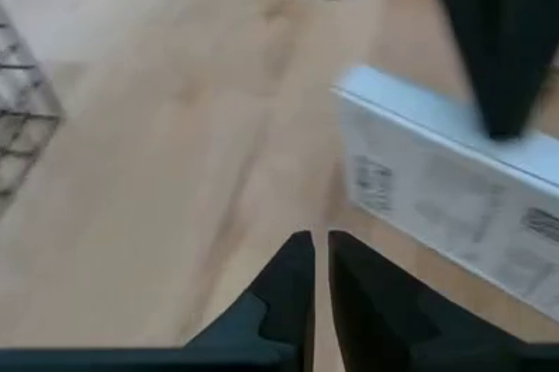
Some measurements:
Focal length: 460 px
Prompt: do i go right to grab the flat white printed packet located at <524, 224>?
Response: yes

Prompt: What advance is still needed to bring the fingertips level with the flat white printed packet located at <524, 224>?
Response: around 3.2 centimeters

